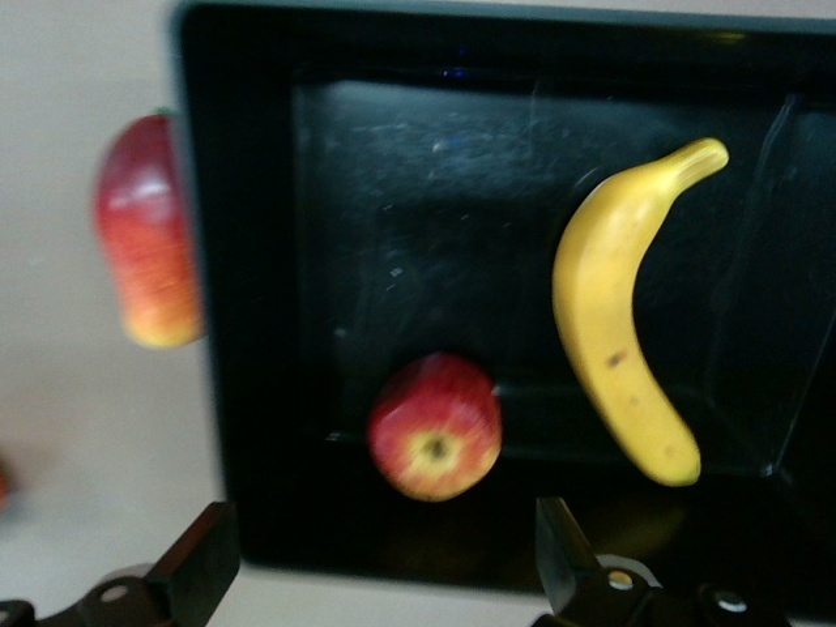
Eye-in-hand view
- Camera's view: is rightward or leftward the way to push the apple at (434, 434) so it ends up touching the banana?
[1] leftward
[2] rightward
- 2
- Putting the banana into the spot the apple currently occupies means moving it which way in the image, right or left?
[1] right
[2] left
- 2
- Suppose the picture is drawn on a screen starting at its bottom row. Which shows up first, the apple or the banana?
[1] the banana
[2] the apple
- 2
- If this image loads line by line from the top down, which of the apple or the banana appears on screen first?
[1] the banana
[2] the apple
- 1
